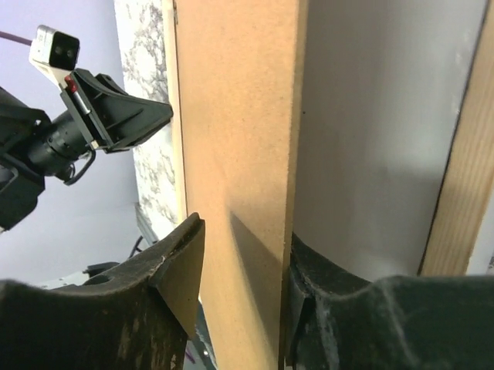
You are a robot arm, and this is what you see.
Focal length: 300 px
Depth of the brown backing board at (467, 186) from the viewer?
It's about 4.7 inches away.
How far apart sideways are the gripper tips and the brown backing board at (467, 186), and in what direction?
Roughly 3.7 inches right.
